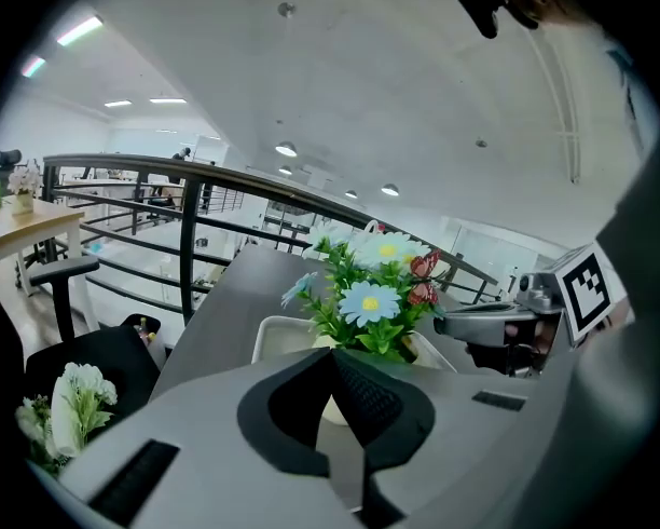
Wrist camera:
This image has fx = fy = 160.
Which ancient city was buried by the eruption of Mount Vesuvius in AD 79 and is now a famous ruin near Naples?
The city was Pompeii.
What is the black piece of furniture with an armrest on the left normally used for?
Sitting on
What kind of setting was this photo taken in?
An indoor office-like space
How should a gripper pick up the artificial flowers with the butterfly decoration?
Grip them gently by the base or stems so the petals and butterfly aren't crushed or pulled off.
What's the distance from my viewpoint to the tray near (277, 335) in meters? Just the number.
0.213
